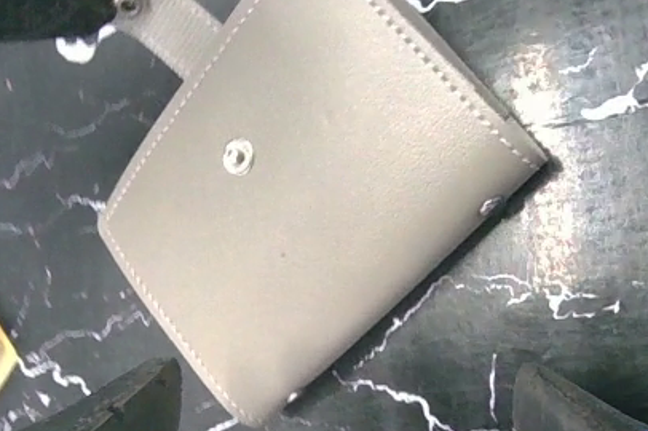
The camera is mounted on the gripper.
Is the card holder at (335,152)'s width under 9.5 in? yes
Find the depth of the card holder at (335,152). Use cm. roughly 16.4 cm
